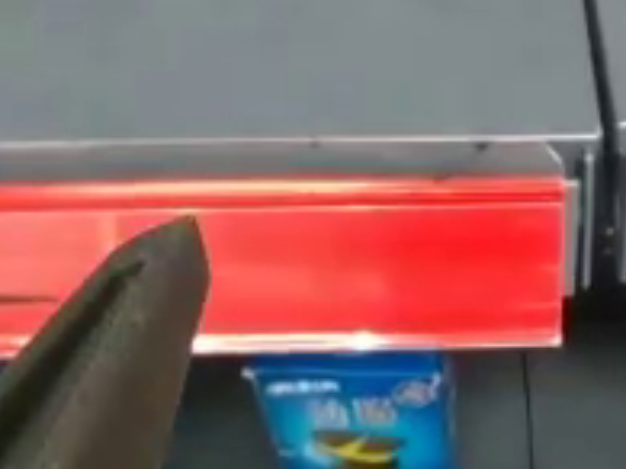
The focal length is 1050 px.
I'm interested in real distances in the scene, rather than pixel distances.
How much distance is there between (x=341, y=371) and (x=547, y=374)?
7.26 inches

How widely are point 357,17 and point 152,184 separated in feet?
0.218

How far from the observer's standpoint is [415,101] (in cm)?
24.5

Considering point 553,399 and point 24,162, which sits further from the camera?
point 553,399

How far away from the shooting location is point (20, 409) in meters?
0.098

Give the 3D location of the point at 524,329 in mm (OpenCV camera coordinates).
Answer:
(49, 22, 244)

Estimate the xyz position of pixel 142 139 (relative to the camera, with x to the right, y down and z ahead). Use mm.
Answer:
(-36, -21, 248)

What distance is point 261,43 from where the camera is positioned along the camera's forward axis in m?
0.266

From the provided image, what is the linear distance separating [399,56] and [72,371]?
169mm

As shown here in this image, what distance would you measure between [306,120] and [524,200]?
53 mm

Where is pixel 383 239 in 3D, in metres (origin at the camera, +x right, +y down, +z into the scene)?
(0.016, 0.001, 0.240)

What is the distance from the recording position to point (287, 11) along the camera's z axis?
0.272 metres

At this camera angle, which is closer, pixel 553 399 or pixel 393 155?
pixel 393 155

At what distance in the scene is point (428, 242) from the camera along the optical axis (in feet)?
0.783

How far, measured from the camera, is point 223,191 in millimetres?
241

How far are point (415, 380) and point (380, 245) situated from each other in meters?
0.301

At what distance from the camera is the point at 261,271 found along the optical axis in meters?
0.247

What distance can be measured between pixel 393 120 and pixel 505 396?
17.46 inches

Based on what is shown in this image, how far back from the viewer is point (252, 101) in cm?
25.2

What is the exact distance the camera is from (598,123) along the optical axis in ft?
0.764

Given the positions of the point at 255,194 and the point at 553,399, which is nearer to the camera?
the point at 255,194
